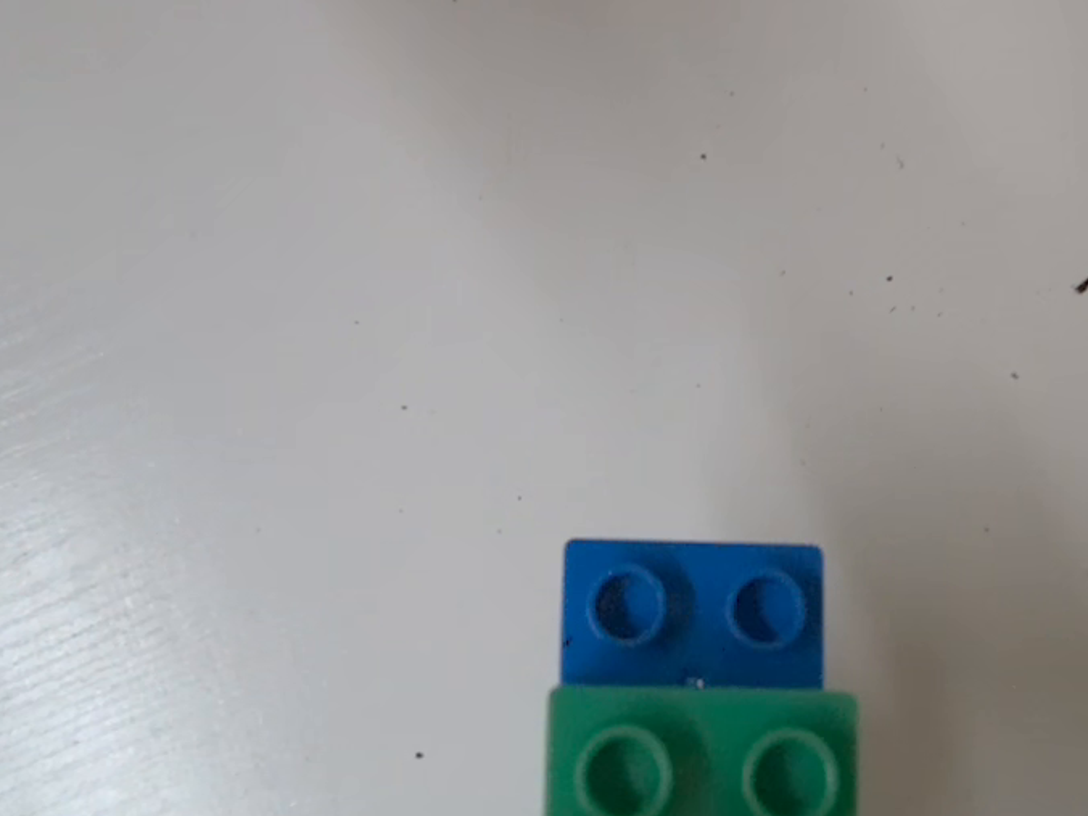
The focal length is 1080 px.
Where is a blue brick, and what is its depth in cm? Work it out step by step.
Position in the image: (675, 615)
Opposite edges: (563, 611), (822, 618)
Size in pixels = √((822 − 563)² + (618 − 611)²) = 259 px
Physical size ≈ 2.8 cm
Depth = focal length × physical size / size in pixels = 1080 × 2.8 / 259 = 11.7 cm
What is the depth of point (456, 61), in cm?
23.9
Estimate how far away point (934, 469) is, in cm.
23.4
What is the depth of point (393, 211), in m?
0.234
